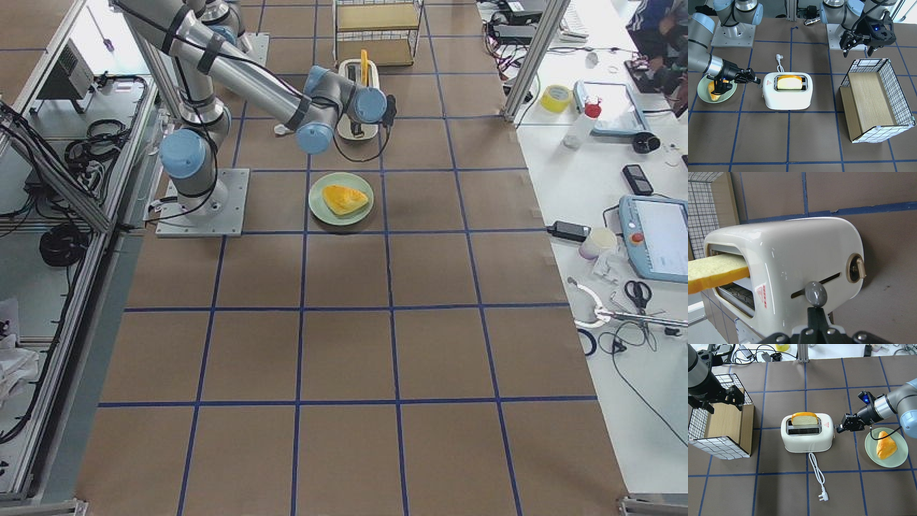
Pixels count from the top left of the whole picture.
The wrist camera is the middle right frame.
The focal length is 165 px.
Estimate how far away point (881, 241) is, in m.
0.23
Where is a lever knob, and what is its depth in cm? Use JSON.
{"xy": [816, 294], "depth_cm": 15.2}
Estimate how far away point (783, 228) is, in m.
0.18
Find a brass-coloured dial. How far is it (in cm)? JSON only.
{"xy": [856, 273], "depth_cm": 21.7}
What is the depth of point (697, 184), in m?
0.61
